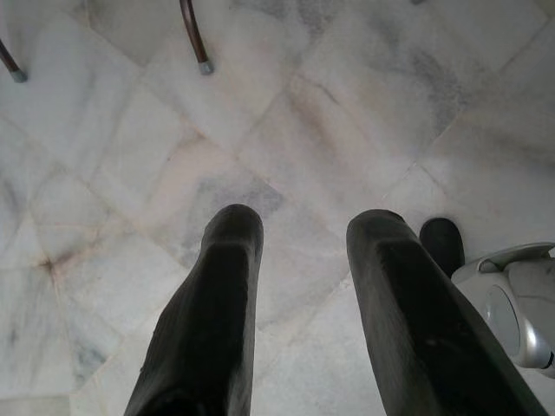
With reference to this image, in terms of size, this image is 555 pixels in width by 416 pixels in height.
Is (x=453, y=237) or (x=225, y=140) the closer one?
(x=453, y=237)

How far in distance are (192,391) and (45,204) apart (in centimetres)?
88.1

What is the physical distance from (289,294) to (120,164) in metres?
0.438

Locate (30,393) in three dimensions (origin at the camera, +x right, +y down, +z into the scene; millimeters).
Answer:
(-579, 431, 827)

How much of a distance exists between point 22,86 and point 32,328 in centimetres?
55.9

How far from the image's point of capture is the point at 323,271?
2.133 feet

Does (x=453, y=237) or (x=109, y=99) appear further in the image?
(x=109, y=99)

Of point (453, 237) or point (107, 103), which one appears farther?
point (107, 103)

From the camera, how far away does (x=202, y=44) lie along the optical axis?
0.635 meters

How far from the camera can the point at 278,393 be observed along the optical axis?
682 mm

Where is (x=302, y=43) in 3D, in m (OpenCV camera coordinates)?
(0.042, -0.299, 0.638)

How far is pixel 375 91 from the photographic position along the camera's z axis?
2.014ft

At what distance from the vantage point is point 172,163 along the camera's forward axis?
707mm

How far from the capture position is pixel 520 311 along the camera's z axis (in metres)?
0.300

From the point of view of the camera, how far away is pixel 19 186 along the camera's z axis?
2.647ft

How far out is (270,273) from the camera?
0.674 m

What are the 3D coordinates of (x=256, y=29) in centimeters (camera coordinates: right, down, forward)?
(-4.2, -33.5, 65.5)

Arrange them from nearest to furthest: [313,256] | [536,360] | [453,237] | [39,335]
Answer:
[536,360], [453,237], [313,256], [39,335]

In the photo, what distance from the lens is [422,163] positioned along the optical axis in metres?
0.603

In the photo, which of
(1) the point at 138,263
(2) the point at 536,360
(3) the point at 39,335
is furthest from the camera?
(3) the point at 39,335

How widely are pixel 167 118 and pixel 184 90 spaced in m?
0.064

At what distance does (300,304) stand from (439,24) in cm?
54.6

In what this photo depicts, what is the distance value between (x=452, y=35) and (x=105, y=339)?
90.0 cm
